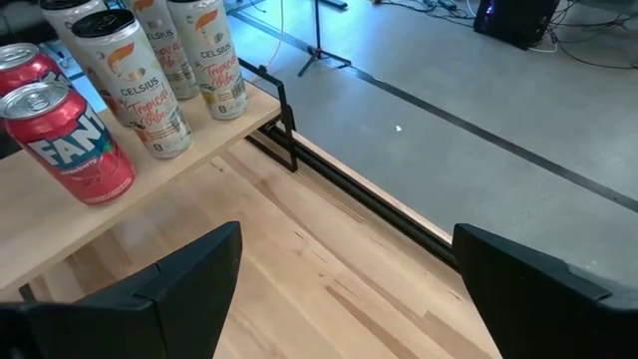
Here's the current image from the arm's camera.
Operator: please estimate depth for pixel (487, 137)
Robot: roughly 1.83 m
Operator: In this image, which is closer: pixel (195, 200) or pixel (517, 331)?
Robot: pixel (517, 331)
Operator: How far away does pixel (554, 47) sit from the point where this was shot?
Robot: roughly 2.39 m
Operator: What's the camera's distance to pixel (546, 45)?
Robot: roughly 2.41 m
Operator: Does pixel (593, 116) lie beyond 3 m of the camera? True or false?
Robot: false
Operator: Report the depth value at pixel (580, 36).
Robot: roughly 2.45 m
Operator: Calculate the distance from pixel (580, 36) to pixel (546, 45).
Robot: roughly 0.30 m
